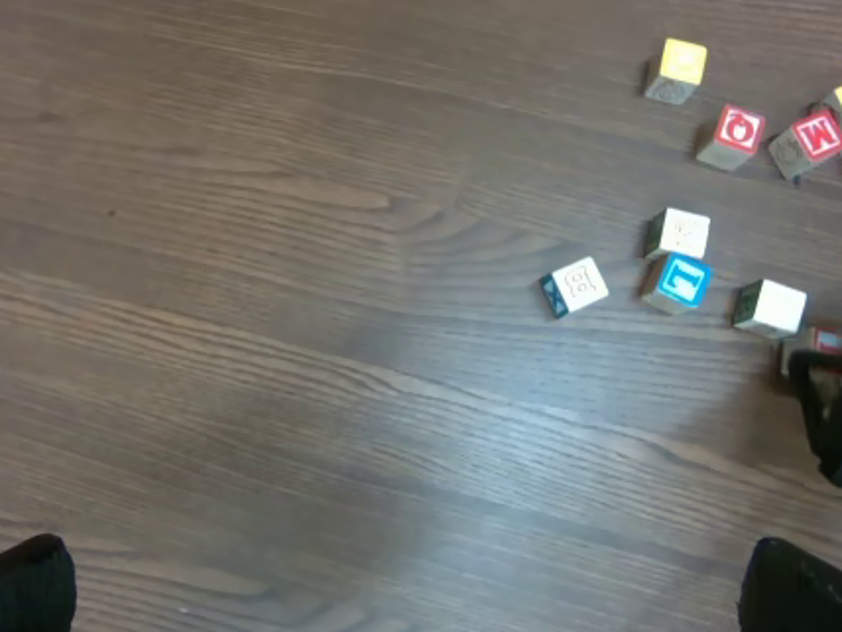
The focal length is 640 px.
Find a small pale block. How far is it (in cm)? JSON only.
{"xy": [573, 286], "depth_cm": 42.8}
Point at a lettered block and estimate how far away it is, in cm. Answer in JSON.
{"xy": [677, 69], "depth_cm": 45.0}
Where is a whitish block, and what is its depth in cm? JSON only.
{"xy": [677, 227], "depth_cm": 43.5}
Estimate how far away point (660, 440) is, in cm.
44.5
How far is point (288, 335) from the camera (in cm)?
45.3
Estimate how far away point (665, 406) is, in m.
0.448
